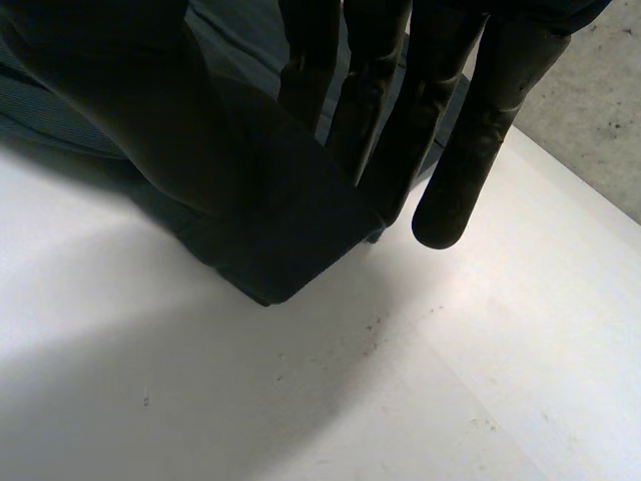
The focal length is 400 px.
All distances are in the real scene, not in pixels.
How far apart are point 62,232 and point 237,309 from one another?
0.060 metres

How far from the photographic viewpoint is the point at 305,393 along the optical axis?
0.123 m

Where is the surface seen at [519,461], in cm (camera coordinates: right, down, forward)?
(7.3, 8.0, 14.0)

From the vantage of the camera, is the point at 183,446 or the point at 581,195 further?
the point at 581,195

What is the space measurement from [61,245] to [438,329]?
144mm

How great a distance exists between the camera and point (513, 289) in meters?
0.215

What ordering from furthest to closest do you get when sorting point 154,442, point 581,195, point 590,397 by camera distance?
point 581,195, point 590,397, point 154,442

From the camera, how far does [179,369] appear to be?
11.2cm

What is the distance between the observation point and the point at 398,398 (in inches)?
5.36

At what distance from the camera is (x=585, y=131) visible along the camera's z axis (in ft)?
1.801

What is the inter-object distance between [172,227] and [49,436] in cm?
6.9

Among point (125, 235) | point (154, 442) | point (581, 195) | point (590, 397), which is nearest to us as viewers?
point (154, 442)

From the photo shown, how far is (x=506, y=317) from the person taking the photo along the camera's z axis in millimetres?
195

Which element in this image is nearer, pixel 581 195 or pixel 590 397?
pixel 590 397

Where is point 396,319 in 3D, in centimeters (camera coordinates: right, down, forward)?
(3.2, 3.3, 16.1)

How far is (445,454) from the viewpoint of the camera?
129 millimetres

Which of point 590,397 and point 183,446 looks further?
point 590,397

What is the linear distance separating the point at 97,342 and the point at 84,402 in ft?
0.053

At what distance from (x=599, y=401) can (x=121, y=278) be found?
0.697ft

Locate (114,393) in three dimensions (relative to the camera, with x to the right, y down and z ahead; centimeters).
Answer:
(-5.3, 4.1, 10.2)

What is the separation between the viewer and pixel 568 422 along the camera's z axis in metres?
0.165

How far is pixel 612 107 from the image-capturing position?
0.524 metres

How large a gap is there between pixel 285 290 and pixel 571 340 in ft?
0.539
